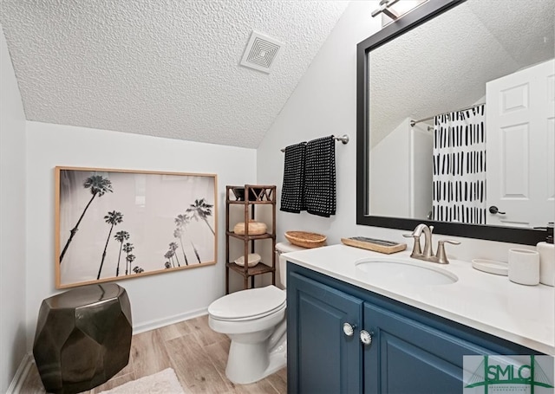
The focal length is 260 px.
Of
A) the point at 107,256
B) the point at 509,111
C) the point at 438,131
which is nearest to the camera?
the point at 509,111

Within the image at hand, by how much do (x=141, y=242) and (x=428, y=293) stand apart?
201cm

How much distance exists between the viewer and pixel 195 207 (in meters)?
2.29

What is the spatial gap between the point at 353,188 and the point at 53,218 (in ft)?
6.62

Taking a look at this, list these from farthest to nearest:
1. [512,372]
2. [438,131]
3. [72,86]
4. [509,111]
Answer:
1. [72,86]
2. [438,131]
3. [509,111]
4. [512,372]

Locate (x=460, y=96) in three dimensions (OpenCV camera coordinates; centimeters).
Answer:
(83, -46, 117)

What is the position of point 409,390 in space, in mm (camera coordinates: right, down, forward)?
(396, 581, 770)

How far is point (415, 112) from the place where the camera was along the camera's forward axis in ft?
4.48

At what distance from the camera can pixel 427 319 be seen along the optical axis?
2.41 feet

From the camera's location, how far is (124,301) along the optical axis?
162 centimetres

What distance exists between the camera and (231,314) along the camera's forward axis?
56.7 inches

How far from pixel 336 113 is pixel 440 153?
72 cm

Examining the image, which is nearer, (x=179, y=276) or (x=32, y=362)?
(x=32, y=362)

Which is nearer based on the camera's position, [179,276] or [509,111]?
[509,111]

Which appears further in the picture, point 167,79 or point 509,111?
point 167,79

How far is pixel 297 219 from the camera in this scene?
209 centimetres

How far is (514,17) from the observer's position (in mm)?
1050

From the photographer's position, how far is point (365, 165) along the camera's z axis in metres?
1.54

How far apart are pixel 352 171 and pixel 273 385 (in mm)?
1373

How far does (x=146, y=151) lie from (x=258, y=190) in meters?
0.97

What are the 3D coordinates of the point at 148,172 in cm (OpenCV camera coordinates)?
(-103, -19, 206)

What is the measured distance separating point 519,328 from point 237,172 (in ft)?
7.35

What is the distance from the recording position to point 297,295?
3.99 ft
